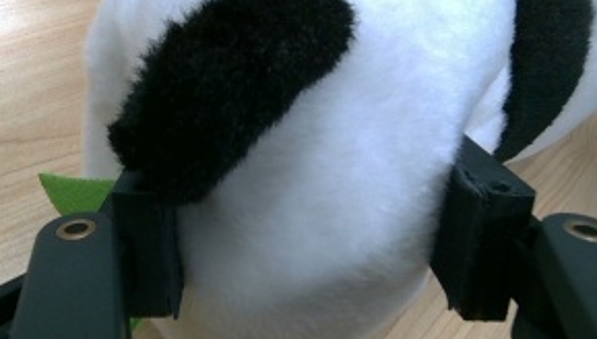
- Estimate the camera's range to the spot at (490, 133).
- From the look of it, the spot at (490, 133) is 11.0 centimetres from the camera.
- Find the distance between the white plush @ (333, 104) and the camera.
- The estimated depth of the white plush @ (333, 104) from the camera is 7.8 centimetres.
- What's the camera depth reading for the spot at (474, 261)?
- The camera is separated from the spot at (474, 261) by 8.0 centimetres.
